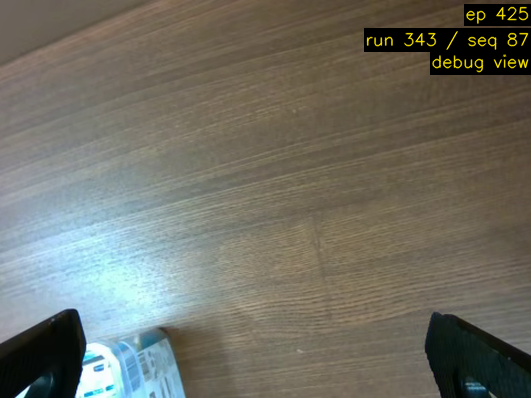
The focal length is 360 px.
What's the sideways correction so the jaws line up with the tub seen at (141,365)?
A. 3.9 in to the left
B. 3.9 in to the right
A
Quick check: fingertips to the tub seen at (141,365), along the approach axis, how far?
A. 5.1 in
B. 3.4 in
A
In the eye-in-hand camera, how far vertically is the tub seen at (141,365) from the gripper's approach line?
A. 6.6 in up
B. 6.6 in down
B
